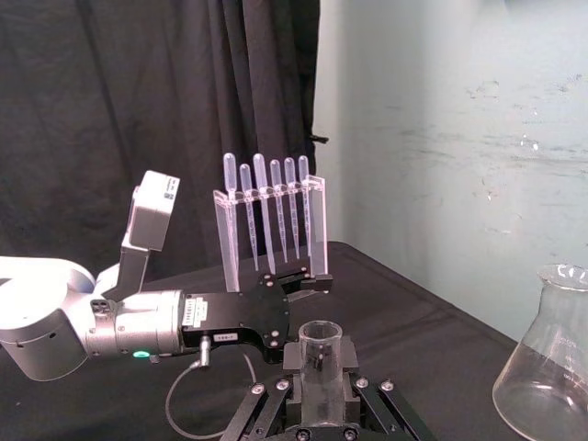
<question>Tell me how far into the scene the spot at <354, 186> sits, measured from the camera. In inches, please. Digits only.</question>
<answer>50</answer>
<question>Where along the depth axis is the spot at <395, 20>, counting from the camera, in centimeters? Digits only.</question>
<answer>92</answer>
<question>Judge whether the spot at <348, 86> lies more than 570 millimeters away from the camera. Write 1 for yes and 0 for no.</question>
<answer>1</answer>
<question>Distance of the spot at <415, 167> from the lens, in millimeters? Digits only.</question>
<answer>966</answer>
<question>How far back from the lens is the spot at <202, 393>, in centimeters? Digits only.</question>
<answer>41</answer>
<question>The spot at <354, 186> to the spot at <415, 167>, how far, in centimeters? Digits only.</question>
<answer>34</answer>
